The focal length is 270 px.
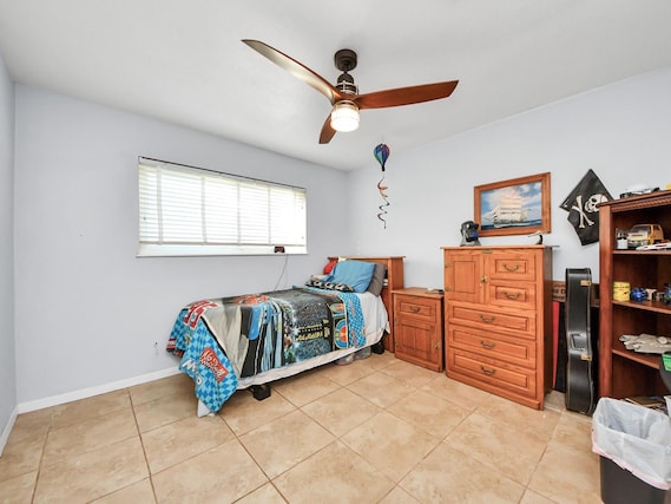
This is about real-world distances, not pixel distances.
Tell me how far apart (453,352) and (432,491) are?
54.0 inches

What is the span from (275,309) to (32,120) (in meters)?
2.50

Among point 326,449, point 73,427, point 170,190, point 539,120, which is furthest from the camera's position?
point 170,190

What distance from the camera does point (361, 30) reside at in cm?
160

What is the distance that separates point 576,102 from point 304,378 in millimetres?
3550

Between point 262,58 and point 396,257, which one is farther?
point 396,257

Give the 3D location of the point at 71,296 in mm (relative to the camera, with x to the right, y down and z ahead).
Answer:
(-2254, 387, 2455)

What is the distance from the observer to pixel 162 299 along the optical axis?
2839mm

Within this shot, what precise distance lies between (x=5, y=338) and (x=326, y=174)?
361 centimetres

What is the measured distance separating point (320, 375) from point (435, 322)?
131 cm

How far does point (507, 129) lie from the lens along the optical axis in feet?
8.63

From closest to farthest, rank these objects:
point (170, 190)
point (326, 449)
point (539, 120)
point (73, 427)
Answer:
point (326, 449) < point (73, 427) < point (539, 120) < point (170, 190)

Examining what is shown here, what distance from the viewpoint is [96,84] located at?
227 cm

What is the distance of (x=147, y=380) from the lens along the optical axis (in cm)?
275

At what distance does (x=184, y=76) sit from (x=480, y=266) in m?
2.88

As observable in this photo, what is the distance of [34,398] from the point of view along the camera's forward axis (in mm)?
2309

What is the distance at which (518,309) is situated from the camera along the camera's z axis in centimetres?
213

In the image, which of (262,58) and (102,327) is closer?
(262,58)

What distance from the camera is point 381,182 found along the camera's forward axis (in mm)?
3871

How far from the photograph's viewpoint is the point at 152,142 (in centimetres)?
284

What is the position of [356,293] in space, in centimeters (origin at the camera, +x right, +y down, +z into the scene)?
(27, 49, 316)

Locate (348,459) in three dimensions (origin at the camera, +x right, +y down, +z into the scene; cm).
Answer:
(9, 125, 161)

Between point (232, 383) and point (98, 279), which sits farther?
point (98, 279)
